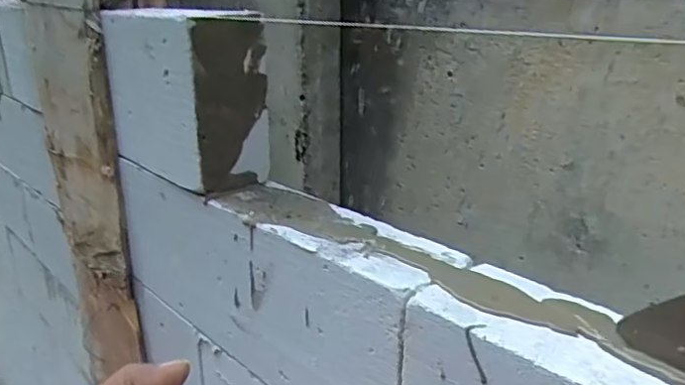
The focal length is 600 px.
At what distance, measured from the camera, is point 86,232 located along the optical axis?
1019mm

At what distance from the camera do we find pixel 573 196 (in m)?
0.652

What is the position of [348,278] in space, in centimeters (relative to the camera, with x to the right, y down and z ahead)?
(0.4, 7.5, 51.8)

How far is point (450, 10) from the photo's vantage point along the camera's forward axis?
708mm

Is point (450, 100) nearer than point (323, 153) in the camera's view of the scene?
Yes

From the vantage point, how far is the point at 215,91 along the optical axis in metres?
0.650

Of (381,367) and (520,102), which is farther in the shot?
(520,102)

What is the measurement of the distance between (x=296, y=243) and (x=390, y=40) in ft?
1.109

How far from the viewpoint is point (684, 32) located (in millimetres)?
545

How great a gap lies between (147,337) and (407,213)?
462mm

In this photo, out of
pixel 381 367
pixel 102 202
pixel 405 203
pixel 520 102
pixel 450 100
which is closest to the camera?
pixel 381 367

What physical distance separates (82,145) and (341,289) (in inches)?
23.71

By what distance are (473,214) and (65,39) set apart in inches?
25.07

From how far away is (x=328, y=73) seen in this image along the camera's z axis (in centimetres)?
83.0

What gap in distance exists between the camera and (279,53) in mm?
814

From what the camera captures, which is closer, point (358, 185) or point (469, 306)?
point (469, 306)

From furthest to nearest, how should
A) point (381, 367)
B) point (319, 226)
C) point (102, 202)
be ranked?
point (102, 202), point (319, 226), point (381, 367)

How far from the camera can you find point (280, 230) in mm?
593

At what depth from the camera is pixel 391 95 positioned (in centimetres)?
81.0

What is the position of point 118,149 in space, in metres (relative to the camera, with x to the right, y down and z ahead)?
(-0.325, -0.062, 0.840)

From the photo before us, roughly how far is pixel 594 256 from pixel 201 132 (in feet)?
1.441

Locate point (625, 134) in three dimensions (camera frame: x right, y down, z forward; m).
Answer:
(0.266, -0.054, 0.599)

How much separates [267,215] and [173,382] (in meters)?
0.317
